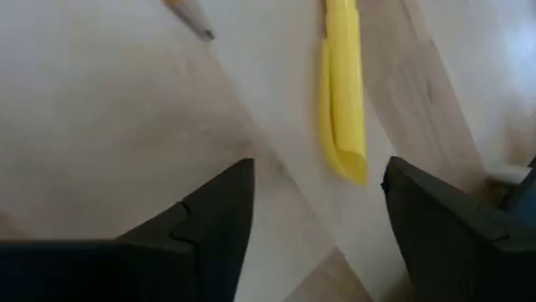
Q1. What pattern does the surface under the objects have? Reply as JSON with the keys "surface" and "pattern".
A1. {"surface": "pale beige and light brown", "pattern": "wood-like planks with diagonal seams"}

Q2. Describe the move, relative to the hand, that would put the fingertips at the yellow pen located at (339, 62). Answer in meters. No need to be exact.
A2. Right by 0.01 metres, up by 0.03 metres and forward by 0.02 metres

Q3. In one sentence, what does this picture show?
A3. A black two-fingered gripper is held over a pale wood-patterned surface with a yellow pen-like object lying on it.

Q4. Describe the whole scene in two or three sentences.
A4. Two black gripper fingers reach in from the bottom of a blurry view of a pale, wood-patterned surface. A bright yellow, pen-like object with a long clip lies between and beyond them, and the dark-tipped end of another slim object shows at the top left. Part of something dark blue is visible at the right edge.

